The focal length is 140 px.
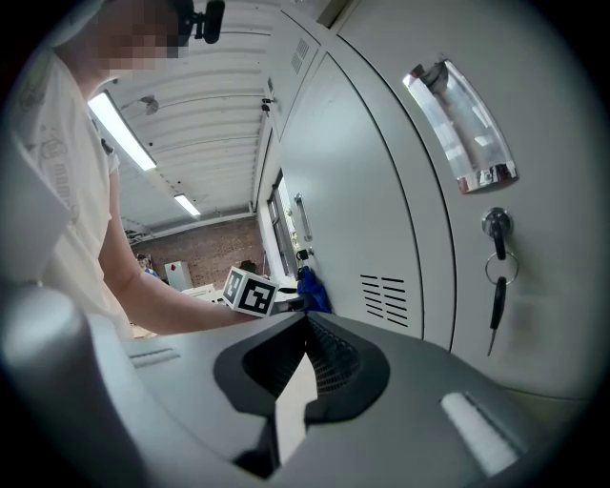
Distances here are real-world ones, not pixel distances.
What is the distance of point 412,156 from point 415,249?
0.259 ft

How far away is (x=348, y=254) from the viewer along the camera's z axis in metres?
0.20

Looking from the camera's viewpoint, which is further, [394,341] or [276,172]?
[276,172]

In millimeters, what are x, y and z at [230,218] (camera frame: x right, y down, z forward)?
(-2271, -699, 3933)

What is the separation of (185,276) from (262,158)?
358.0cm

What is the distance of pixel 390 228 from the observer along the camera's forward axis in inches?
5.14

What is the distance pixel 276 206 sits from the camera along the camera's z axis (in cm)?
329.1

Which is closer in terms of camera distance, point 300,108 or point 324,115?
point 324,115

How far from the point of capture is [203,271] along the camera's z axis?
358.3 centimetres

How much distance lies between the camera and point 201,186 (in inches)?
97.51

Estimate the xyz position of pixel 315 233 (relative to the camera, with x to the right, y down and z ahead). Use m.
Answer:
(0.016, -0.017, 0.286)

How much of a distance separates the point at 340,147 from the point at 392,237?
0.13m

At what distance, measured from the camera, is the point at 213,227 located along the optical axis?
3.81 metres

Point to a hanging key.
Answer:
[499, 287]

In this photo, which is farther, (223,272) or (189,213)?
(223,272)

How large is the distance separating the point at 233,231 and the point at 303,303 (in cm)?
437.1

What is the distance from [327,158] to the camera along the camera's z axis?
191mm

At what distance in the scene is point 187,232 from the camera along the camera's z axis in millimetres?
3472
